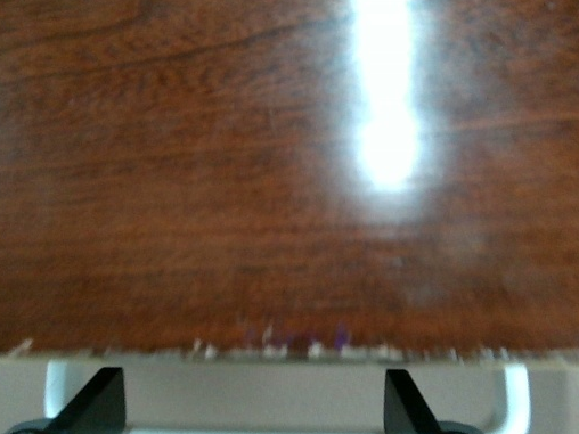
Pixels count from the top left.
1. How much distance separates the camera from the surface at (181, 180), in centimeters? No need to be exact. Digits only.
11
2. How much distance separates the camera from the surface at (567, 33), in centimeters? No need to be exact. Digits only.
11
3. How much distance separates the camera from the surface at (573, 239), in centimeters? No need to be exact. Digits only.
10
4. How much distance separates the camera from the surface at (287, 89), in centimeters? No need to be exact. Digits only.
12
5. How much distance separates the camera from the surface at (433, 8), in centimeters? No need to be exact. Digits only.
12
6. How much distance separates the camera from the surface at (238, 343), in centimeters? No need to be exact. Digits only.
10
